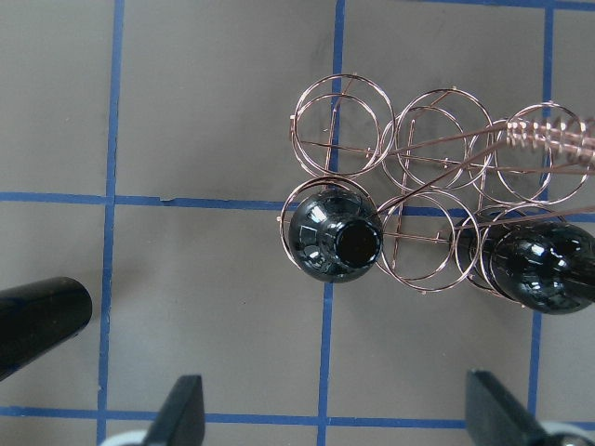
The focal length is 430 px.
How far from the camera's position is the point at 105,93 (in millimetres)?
466

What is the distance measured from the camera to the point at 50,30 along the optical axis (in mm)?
463

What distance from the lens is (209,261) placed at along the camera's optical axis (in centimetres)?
47.2

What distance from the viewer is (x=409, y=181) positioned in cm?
47.6

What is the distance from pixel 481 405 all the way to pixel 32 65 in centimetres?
53.2

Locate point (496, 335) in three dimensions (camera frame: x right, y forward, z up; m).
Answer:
(0.217, 0.480, -0.129)

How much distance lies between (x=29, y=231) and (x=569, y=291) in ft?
1.69

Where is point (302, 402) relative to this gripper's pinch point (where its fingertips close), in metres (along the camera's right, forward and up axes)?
(-0.011, 0.317, -0.143)

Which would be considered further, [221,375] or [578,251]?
[221,375]

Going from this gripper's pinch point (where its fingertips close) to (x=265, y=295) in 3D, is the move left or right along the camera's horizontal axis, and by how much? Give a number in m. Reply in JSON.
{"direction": "left", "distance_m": 0.052}

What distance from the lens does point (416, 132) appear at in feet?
1.56

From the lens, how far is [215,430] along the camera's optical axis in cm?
47.5

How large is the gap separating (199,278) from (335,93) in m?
0.25

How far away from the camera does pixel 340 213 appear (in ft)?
0.97

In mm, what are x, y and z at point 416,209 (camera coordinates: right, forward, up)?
(126, 475, 12)

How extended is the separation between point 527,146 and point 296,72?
0.35 m

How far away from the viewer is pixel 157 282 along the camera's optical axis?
0.47 m

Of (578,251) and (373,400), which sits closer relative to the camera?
(578,251)

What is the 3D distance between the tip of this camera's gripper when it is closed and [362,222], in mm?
88

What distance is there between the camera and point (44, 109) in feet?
1.52

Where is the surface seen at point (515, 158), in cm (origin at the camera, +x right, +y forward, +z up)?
(23.6, 47.8, 6.9)

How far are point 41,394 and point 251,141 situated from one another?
36.2cm

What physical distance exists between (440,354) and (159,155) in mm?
380

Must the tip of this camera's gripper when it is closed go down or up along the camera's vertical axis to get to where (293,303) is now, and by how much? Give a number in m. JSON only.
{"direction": "down", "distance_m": 0.032}

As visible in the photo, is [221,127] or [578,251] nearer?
[578,251]
